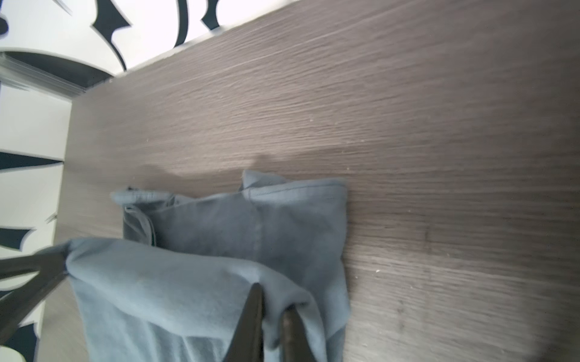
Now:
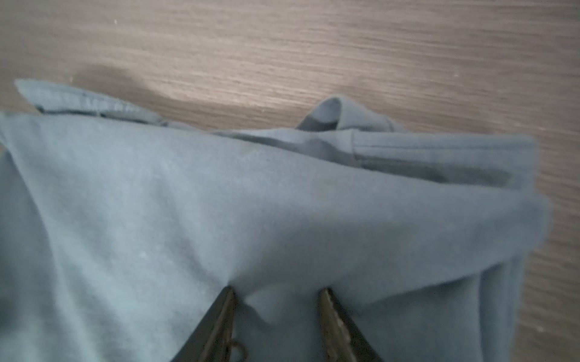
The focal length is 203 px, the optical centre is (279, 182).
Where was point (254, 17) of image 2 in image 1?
[207, 117]
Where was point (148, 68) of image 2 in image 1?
[165, 162]
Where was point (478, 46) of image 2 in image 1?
[321, 98]
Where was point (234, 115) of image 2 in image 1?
[206, 177]
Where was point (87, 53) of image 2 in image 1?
[138, 161]
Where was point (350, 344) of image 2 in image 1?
moved
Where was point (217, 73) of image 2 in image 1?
[195, 155]
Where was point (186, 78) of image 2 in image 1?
[182, 163]
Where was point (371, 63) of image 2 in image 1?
[267, 126]
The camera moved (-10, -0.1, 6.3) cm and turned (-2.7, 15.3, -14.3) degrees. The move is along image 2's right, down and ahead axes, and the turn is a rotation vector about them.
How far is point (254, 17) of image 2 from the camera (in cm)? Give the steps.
In image 1: (207, 117)
Lens distortion: small, but non-square pixels can throw off triangulation
Estimated depth ≈ 13.6 cm
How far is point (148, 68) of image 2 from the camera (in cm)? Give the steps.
In image 1: (165, 162)
Lens distortion: small, but non-square pixels can throw off triangulation
Estimated depth ≈ 14.6 cm
